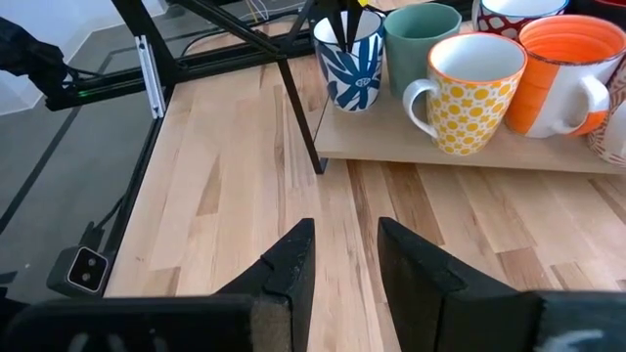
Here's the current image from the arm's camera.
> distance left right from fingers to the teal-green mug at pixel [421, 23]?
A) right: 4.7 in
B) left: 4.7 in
A) right: 4.7 in
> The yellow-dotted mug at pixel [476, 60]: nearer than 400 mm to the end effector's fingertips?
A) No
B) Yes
B) Yes
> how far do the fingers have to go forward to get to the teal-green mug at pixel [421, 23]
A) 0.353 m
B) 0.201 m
A) 0.353 m
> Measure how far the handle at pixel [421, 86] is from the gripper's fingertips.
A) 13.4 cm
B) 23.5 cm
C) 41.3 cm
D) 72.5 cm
B) 23.5 cm
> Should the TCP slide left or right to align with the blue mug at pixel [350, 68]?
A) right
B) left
A) right
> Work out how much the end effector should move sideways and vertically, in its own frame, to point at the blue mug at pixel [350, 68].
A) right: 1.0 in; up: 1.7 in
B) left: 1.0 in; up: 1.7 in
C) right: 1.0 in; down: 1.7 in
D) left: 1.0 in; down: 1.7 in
A) right: 1.0 in; up: 1.7 in
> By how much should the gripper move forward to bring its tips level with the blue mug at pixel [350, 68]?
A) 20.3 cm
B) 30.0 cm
B) 30.0 cm
